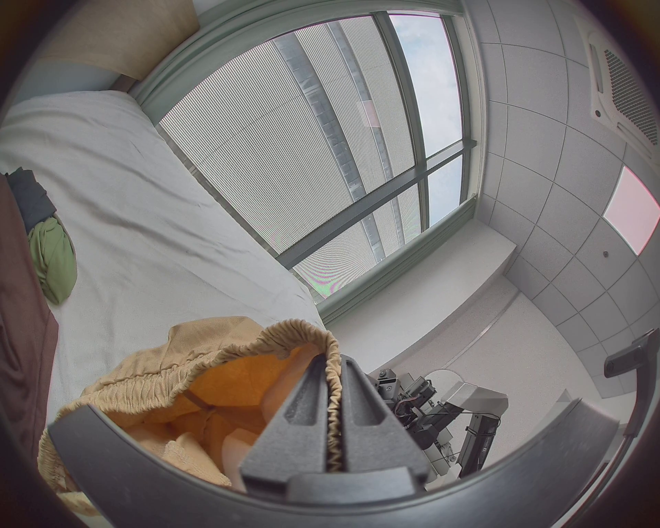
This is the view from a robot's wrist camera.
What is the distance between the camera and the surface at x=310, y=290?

Looking through the camera, the surface at x=310, y=290 is about 1.892 meters away.

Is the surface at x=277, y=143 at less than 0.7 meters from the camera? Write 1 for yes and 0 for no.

0

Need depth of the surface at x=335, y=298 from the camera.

Along the camera's viewing axis, the surface at x=335, y=298 is 1.953 meters out.

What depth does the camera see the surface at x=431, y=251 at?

The depth of the surface at x=431, y=251 is 2.233 meters.

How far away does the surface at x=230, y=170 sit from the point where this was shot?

The range from the camera to the surface at x=230, y=170 is 0.966 meters.

